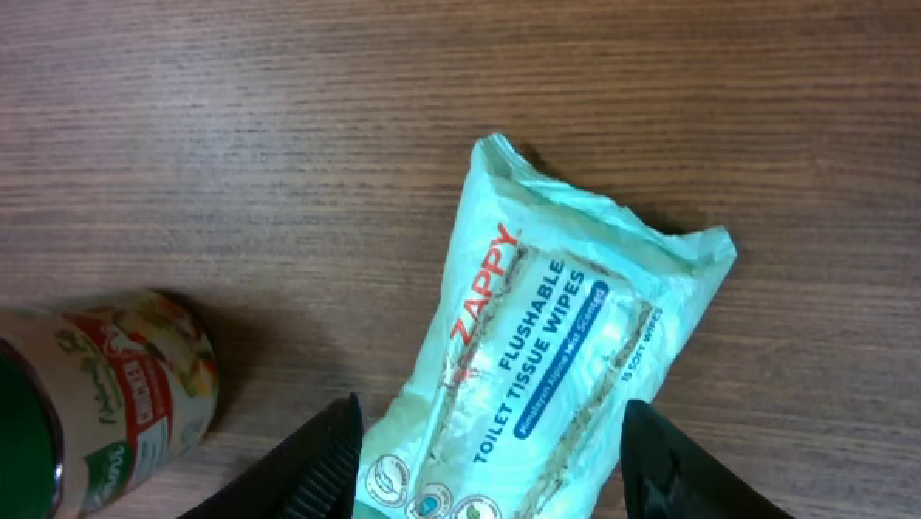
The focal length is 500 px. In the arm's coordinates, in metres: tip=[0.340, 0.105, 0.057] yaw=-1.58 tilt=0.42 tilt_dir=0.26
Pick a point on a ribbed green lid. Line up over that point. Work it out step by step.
Ribbed green lid: at (25, 436)
Where the gripper would land: (507, 366)
Offset right in the image ≈ -0.106 m
Offset up in the image ≈ -0.011 m
Image right, in the arm's axes = (cos(yaw), sin(yaw)) = (cos(-1.58), sin(-1.58)) = (-0.009, -1.000)
Image up, in the arm's axes = (-sin(yaw), cos(yaw)) = (1.000, -0.009)
Move = offset right × image right + offset up × image up = -0.106 × (-0.009, -1.000) + (-0.011) × (1.000, -0.009) = (-0.010, 0.106) m
New position = tip + move = (0.340, 0.105) + (-0.010, 0.106) = (0.330, 0.211) m
Length of the move = √((-0.010)² + 0.106²) = 0.106 m
Lined up before the move (within 0.02 m)? 0.106 ≥ 0.02, so no
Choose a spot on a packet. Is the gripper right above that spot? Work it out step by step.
Packet: at (576, 292)
Where the gripper would land: (507, 366)
Offset right in the image ≈ 0.018 m
Offset up in the image ≈ 0.020 m
Image right, in the arm's axes = (cos(yaw), sin(yaw)) = (cos(-1.58), sin(-1.58)) = (-0.009, -1.000)
Image up, in the arm's axes = (-sin(yaw), cos(yaw)) = (1.000, -0.009)
Move = offset right × image right + offset up × image up = 0.018 × (-0.009, -1.000) + 0.020 × (1.000, -0.009) = (0.020, -0.018) m
New position = tip + move = (0.340, 0.105) + (0.020, -0.018) = (0.360, 0.087) m
Length of the move = √(0.020² + (-0.018)²) = 0.027 m
Lined up (within 0.02 m)? 0.027 ≥ 0.02, so no
